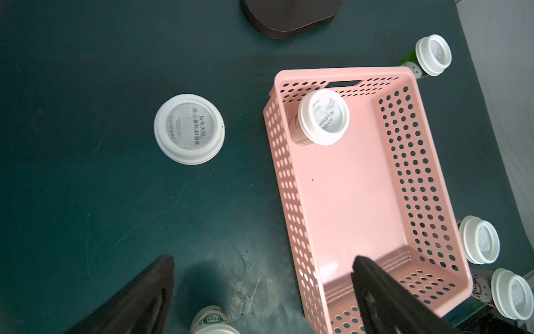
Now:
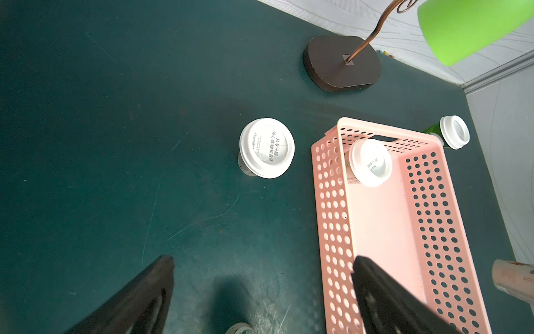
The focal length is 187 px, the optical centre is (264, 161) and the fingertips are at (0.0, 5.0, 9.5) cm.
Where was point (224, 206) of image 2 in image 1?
[169, 200]
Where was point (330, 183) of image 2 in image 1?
[281, 150]
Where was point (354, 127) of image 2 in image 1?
[299, 79]
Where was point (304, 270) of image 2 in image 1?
[271, 243]
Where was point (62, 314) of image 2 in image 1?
out of view
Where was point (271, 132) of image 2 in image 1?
[191, 110]
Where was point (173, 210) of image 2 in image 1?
[111, 217]
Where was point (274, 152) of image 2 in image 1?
[200, 132]
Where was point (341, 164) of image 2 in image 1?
[285, 128]
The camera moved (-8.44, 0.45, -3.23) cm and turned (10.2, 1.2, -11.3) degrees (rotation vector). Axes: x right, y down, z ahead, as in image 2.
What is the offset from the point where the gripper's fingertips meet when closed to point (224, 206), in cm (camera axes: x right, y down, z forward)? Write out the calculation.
Match in image 1: (169, 200)
Lens distortion: small
With the camera's turn undone = (169, 200) rotated by (-10.2, -1.2, 11.3) degrees = (150, 215)
Shift in x = 150 - 224 = -74 px
Pixels from centre = 150 - 264 = -114 px
Depth = (focal length * move right - pixels from centre * move ahead) / shift = (187 * (-8.44) - (-114) * (-3.23)) / (-74) = (-1578.28 - 368.22) / (-74) = -1946.5 / (-74) = 26.3 cm
Right of the camera ≈ -5.7 cm
Down from the camera ≈ 5.9 cm
From the fingertips = (right, down, depth) - fingertips = (-5.7, 5.9, 26.3) - (0.0, 5.0, 9.5) = (-5.7, 0.9, 16.8) cm
If I closed now, would that point be between the fingertips? no
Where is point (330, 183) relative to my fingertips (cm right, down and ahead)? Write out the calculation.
Match in image 1: (281, 150)
Lens distortion: small
With the camera's turn undone = (281, 150) rotated by (-10.2, -1.2, 11.3) degrees = (276, 186)
Shift in x = 276 - 330 = -54 px
Pixels from centre = 276 - 264 = 12 px
Depth = (focal length * move right - pixels from centre * move ahead) / shift = (187 * (-8.44) - 12 * (-3.23)) / (-54) = (-1578.28 - (-38.76)) / (-54) = -1539.52 / (-54) = 28.5 cm
Right of the camera ≈ 10.1 cm
Down from the camera ≈ 3.1 cm
From the fingertips = (right, down, depth) - fingertips = (10.1, 3.1, 28.5) - (0.0, 5.0, 9.5) = (10.1, -1.9, 19.0) cm
If I closed now, would that point be between the fingertips? no
